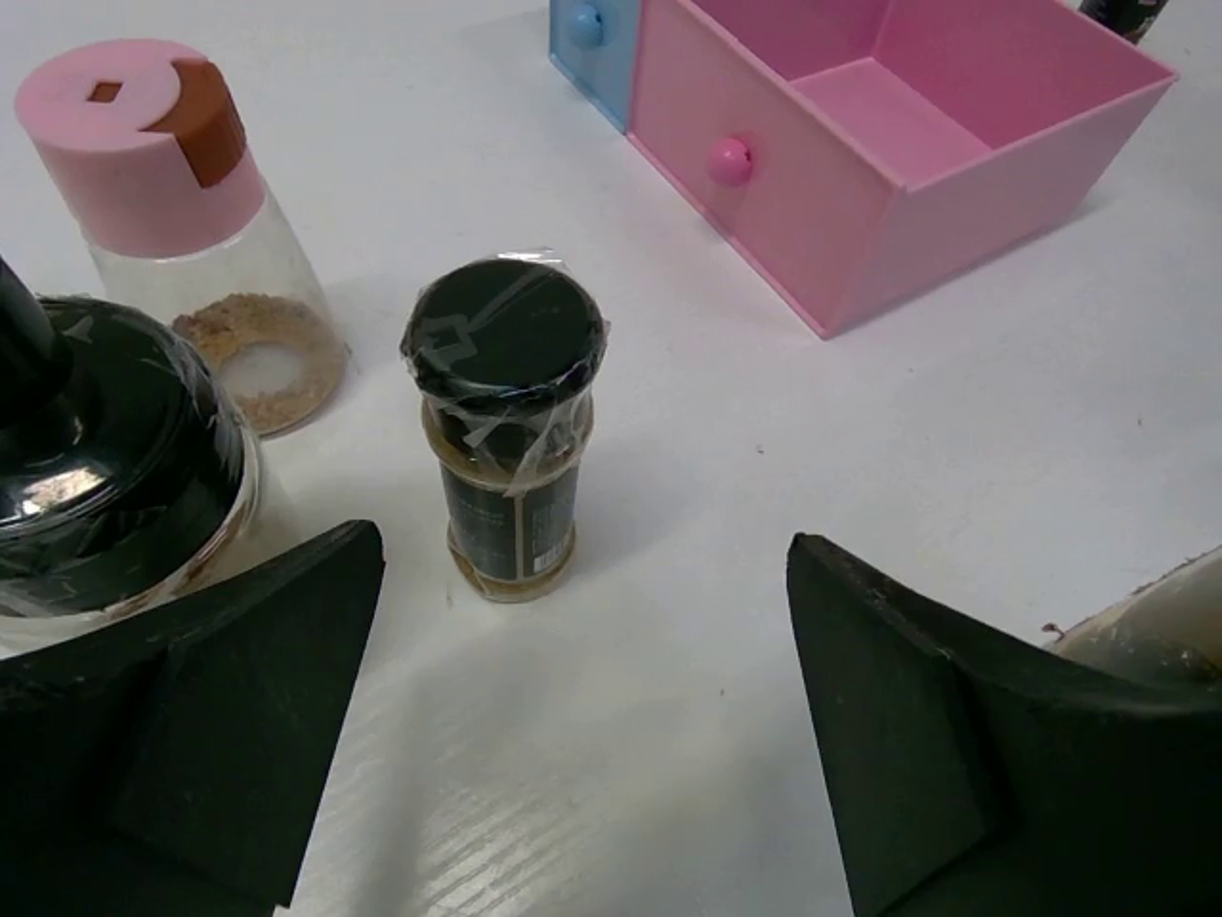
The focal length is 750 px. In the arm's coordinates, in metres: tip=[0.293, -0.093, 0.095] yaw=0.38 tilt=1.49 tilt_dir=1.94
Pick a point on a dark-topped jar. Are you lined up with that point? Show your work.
Dark-topped jar: pixel (105, 449)
Going straight down, the gripper lands at: (566, 687)
Gap right in the picture ≈ -0.085 m
Gap up in the picture ≈ 0.005 m
Picture right, in the arm's axes = (cos(yaw), sin(yaw)) = (cos(0.38), sin(0.38)) = (0.929, 0.371)
Picture up, in the arm's axes = (-sin(yaw), cos(yaw)) = (-0.371, 0.929)
Move = gap right × picture right + gap up × picture up = -0.085 × (0.929, 0.371) + 0.005 × (-0.371, 0.929) = (-0.081, -0.027) m
Goal = tip + move = (0.293, -0.093) + (-0.081, -0.027) = (0.212, -0.120) m
Distance to move = √((-0.081)² + (-0.027)²) = 0.085 m
Lined up (within 0.02 m)? 0.085 ≥ 0.02, so no
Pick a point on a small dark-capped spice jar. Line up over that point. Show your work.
Small dark-capped spice jar: pixel (505, 430)
Going straight down, the gripper lands at: (566, 687)
Gap right in the picture ≈ -0.016 m
Gap up in the picture ≈ 0.022 m
Picture right, in the arm's axes = (cos(yaw), sin(yaw)) = (cos(0.38), sin(0.38)) = (0.929, 0.371)
Picture up, in the arm's axes = (-sin(yaw), cos(yaw)) = (-0.371, 0.929)
Move = gap right × picture right + gap up × picture up = -0.016 × (0.929, 0.371) + 0.022 × (-0.371, 0.929) = (-0.023, 0.015) m
Goal = tip + move = (0.293, -0.093) + (-0.023, 0.015) = (0.270, -0.078) m
Distance to move = √((-0.023)² + 0.015²) = 0.027 m
Lined up before moving (within 0.02 m)? 0.027 ≥ 0.02, so no
